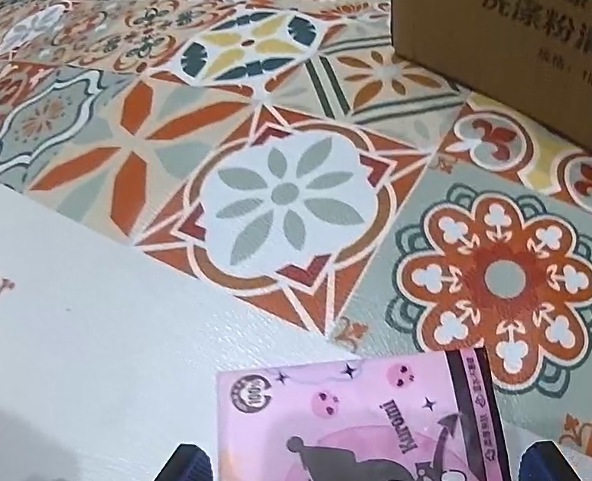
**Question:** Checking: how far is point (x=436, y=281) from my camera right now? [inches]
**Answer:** About 6.2 inches from the camera.

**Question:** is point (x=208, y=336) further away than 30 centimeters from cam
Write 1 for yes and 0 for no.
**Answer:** 0

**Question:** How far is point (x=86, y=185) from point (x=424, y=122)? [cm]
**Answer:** Somewhere around 16.1 centimeters.

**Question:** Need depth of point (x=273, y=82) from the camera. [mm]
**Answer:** Looks like 242 millimeters.

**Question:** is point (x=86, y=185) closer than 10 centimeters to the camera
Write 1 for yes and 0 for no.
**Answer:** 0

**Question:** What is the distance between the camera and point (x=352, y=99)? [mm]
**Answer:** About 225 millimeters.

